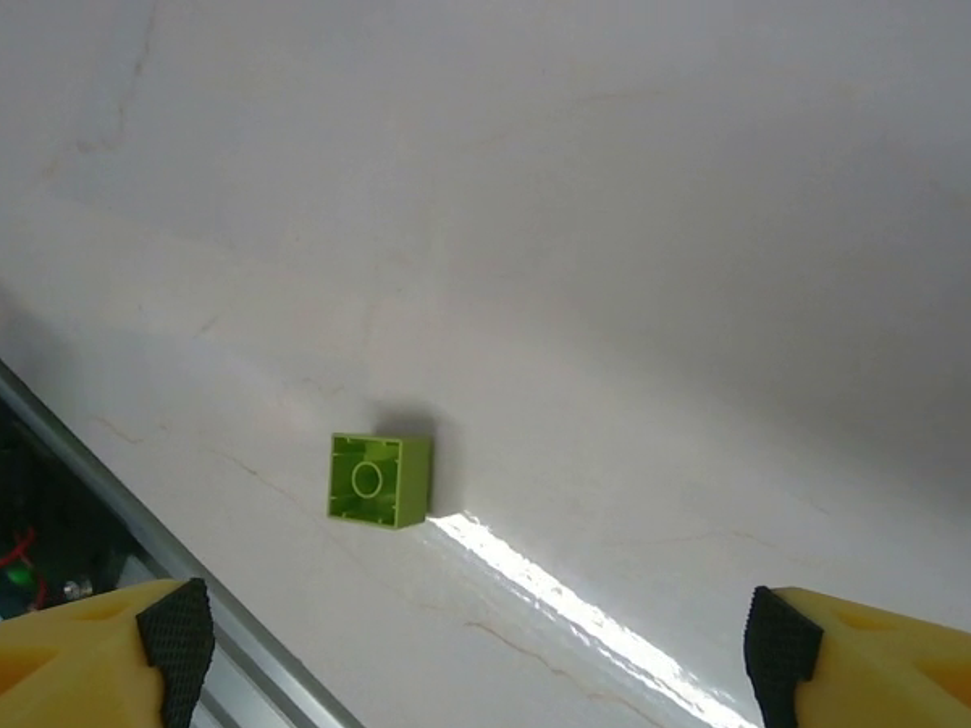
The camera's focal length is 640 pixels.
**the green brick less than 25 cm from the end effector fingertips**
Yes.

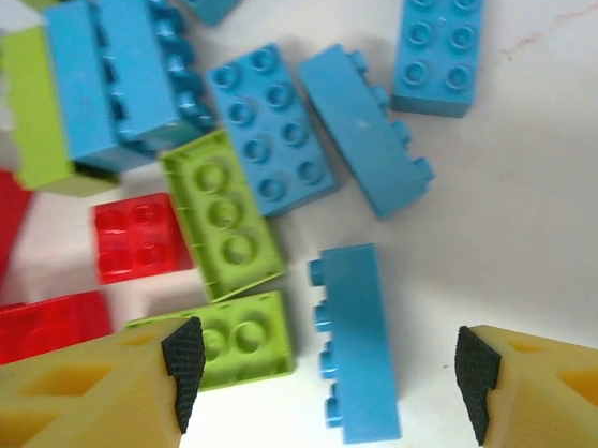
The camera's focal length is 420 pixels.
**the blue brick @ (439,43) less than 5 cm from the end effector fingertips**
No.

